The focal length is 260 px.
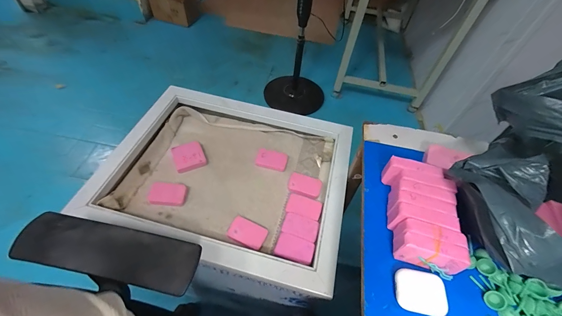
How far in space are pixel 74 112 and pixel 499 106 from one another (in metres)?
1.930

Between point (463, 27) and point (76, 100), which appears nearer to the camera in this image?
point (463, 27)

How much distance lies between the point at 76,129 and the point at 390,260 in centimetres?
166.1

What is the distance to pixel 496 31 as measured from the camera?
1.138 metres

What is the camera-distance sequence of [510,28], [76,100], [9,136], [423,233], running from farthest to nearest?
[76,100]
[9,136]
[510,28]
[423,233]

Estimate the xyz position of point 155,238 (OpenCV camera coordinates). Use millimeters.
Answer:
(-187, 121, 391)

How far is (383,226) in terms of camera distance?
35.2 centimetres

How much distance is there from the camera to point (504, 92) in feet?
1.041

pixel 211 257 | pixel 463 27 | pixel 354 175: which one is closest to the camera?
pixel 211 257

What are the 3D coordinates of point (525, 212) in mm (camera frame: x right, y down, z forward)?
(222, 49, 238)

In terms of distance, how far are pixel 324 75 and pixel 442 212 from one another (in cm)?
161.7

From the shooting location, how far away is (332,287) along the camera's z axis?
433 millimetres

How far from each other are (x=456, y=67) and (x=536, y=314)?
1406 mm

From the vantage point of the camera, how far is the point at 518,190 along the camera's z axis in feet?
0.997

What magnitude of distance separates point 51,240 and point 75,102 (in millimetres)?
1596

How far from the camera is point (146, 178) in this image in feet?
1.931

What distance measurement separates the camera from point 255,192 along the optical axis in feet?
1.918

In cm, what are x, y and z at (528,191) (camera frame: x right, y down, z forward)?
(28.6, 3.8, 30.3)

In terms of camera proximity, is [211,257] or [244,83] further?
[244,83]

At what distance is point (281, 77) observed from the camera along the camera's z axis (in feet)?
5.579

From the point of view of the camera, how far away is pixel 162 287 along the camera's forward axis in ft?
1.155

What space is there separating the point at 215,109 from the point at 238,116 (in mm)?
66

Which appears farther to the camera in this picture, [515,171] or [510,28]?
[510,28]
